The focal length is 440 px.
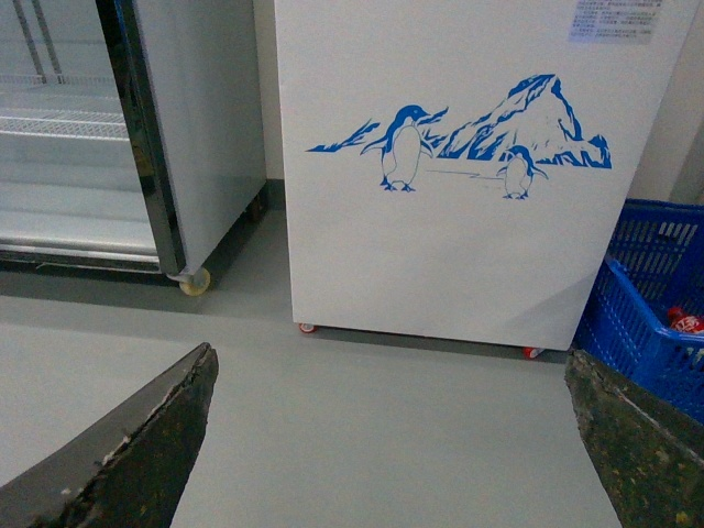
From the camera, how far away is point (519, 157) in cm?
62.2

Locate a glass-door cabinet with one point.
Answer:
[100, 144]

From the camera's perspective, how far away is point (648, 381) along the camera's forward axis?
2.112 ft

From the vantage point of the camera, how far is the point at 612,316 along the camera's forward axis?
28.49 inches

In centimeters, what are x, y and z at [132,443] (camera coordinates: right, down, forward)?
(-3.4, 2.7, 6.8)

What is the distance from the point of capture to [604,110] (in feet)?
1.895

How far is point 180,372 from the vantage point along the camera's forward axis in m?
0.086

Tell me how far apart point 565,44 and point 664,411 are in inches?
23.80

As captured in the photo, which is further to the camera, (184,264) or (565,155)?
(184,264)

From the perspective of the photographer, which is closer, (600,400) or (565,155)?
(600,400)

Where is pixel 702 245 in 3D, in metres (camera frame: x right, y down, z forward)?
(0.694, -0.048, 0.860)

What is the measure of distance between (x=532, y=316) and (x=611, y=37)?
431mm

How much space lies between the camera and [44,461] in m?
0.065

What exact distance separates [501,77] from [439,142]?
0.113 meters

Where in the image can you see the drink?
(688, 321)

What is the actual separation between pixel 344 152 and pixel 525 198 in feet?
0.910

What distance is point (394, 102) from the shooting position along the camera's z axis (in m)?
0.608

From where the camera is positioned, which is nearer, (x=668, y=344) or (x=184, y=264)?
(x=668, y=344)

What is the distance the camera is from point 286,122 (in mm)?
644
